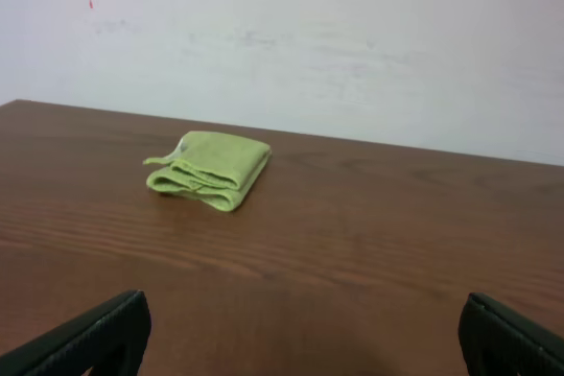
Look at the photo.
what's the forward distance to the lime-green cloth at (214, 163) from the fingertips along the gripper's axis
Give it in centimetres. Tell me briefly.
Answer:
The lime-green cloth: 32.0 cm.
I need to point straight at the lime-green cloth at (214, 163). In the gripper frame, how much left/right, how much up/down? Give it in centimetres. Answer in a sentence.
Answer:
It's 10.9 cm left and 8.4 cm down in the gripper's frame.
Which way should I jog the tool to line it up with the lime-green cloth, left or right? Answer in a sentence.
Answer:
Pretty sure it's left.
